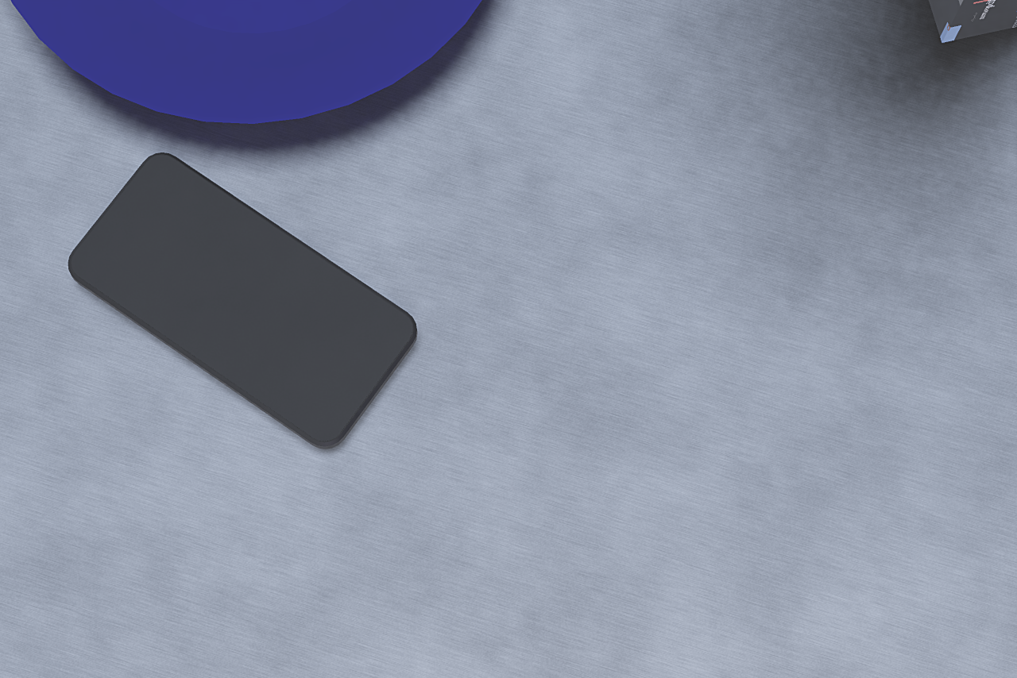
[request] What's the camera's distance to the phone at column 243, row 299?
[A] 451 cm [B] 207 cm [C] 44 cm [D] 95 cm
[reply] D
[request] What's the z-distance of point column 732, row 606 from the camera?
[A] 92 cm [B] 143 cm
[reply] A
[request] What's the depth of point column 252, row 663 in this frame?
[A] 54 cm [B] 155 cm [C] 91 cm [D] 263 cm
[reply] C
[request] Find the depth of point column 686, row 295.
[A] 47 cm [B] 195 cm [C] 23 cm [D] 96 cm
[reply] D
[request] what depth is point column 975, row 15 at
[A] 97 cm [B] 144 cm [C] 65 cm [D] 44 cm
[reply] A
